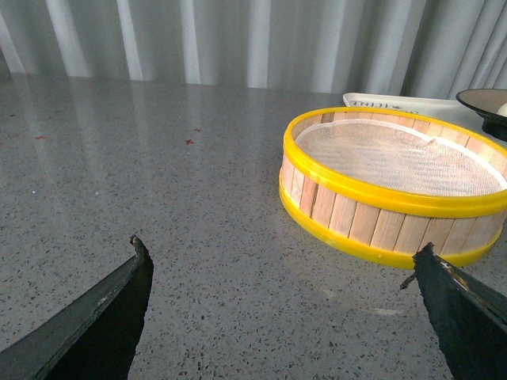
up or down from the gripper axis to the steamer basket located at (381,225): Down.
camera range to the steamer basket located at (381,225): 240 millimetres.
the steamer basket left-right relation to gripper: Right.
